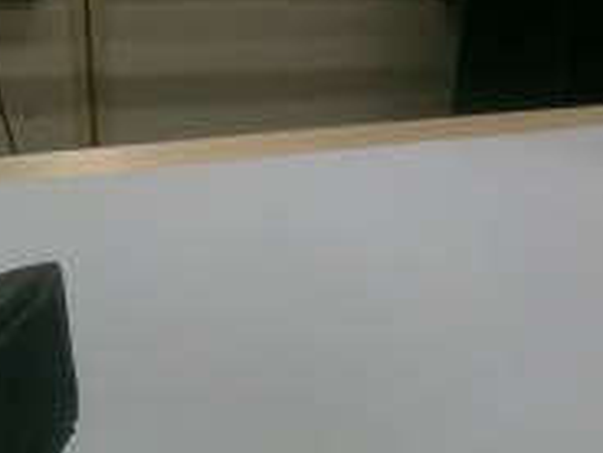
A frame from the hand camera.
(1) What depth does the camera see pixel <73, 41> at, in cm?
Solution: Roughly 141.5 cm from the viewpoint.
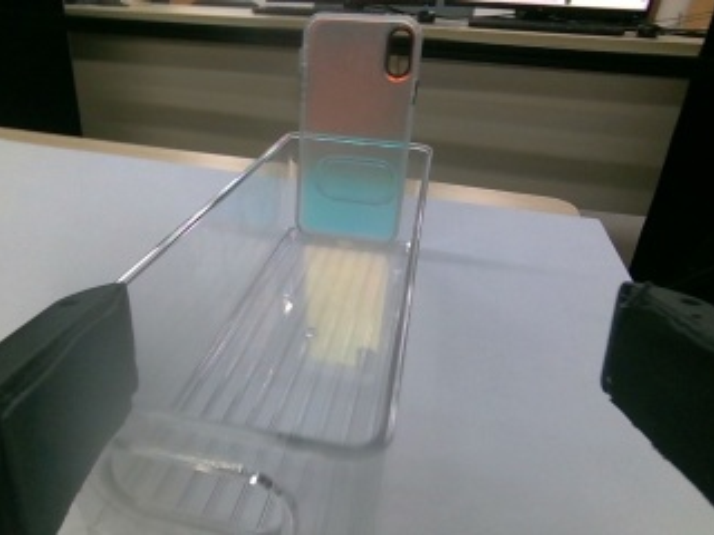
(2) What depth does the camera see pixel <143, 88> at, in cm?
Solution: Roughly 152.3 cm from the viewpoint.
